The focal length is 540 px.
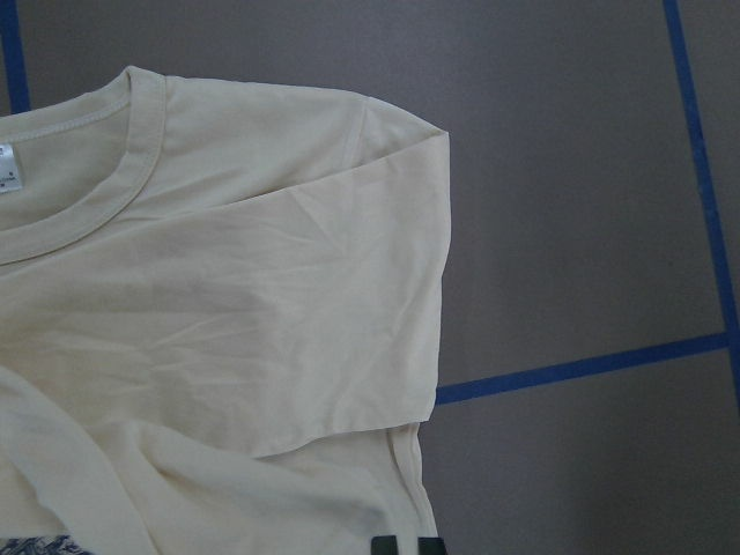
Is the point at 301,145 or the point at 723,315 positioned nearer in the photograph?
the point at 301,145

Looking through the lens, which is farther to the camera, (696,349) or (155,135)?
(696,349)

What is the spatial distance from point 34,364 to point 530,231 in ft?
0.944

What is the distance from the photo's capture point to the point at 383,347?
309 millimetres

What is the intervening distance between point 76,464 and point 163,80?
206mm

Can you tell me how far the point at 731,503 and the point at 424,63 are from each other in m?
0.329

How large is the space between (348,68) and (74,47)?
0.154 metres

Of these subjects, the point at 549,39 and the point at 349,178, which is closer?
the point at 349,178

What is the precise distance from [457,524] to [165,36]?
0.324 m

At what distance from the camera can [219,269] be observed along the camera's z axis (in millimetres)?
300

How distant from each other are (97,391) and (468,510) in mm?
216

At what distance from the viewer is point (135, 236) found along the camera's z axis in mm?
295

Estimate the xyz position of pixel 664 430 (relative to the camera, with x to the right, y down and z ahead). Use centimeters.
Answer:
(17.9, 9.1, 32.7)

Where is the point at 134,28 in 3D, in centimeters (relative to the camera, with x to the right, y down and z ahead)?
(-13.4, -14.3, 30.4)

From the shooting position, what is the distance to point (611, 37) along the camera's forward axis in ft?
1.118

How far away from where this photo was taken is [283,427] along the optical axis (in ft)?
0.976

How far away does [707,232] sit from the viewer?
1.115 feet

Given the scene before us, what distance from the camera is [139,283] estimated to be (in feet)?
0.965

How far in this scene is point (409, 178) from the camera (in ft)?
1.028

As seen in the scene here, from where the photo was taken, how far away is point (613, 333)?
0.327 metres

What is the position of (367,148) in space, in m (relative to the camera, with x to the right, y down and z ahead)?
(-0.002, -0.078, 0.316)
